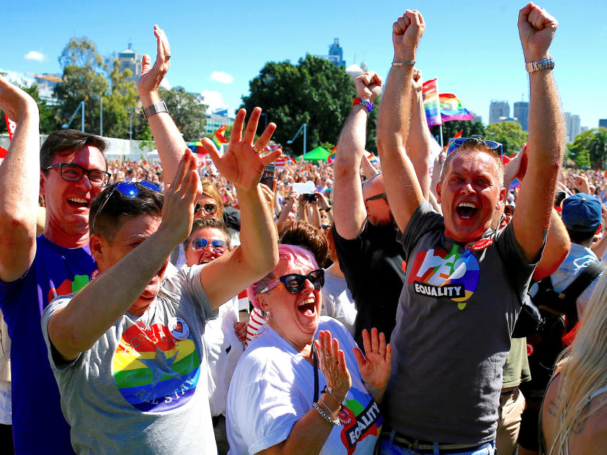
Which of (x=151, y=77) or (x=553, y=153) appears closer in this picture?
(x=553, y=153)

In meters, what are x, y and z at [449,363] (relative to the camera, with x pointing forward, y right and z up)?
(1.83, 0.53, -0.50)

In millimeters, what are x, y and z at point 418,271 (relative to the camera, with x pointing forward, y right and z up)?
(1948, 445, -169)

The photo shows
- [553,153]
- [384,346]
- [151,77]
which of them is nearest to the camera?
[553,153]

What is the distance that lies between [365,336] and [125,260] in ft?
3.48

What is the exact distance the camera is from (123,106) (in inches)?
2208

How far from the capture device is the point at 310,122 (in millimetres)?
44961

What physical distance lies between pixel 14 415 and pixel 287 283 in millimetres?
1112

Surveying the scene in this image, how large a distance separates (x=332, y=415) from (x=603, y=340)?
89 cm

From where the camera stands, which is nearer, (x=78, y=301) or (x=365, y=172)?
(x=78, y=301)

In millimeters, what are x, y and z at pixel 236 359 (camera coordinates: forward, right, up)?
(2728, -356, -708)

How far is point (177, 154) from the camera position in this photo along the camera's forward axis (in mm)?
2288

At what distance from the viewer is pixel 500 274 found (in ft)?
6.05

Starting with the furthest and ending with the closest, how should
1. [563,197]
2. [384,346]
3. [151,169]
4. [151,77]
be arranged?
[151,169]
[563,197]
[151,77]
[384,346]

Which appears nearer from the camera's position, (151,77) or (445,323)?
(445,323)

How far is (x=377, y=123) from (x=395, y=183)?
0.92ft

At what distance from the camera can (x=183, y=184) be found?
4.71 ft

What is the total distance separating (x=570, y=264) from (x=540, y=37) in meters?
1.80

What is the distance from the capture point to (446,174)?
2088mm

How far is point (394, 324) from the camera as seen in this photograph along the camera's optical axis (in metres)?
2.58

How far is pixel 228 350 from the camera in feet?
9.23

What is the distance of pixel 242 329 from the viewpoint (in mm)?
2834

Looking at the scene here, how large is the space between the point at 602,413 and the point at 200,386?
123 cm
